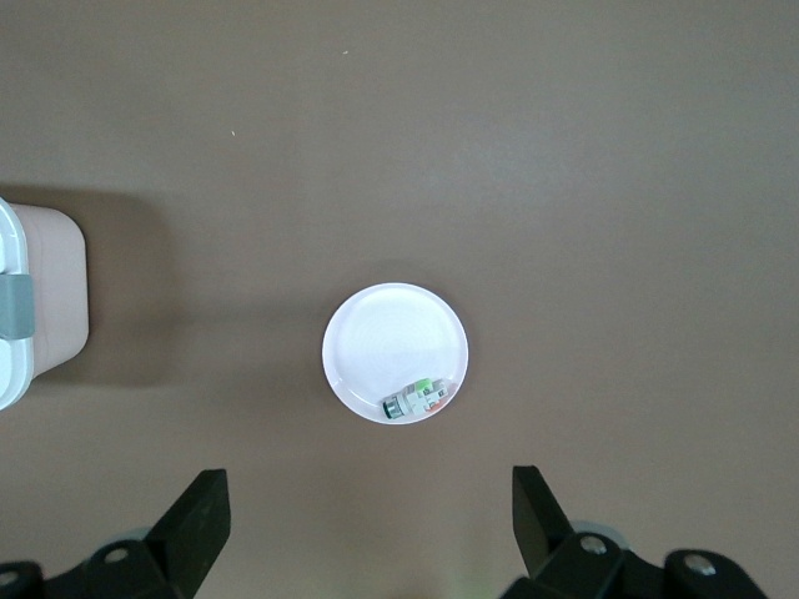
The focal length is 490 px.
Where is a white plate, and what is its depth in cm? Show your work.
Location: (395, 336)
Edges: (322, 353), (467, 353)
Span in the image = 467 - 322 = 145 px
Physical span ~ 18.5 cm
Depth = focal length * physical span / span in the image = 490 * 18.5 / 145 = 62.5 cm
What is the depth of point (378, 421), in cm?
62.3
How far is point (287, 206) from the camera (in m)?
0.604
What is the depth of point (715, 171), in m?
0.585
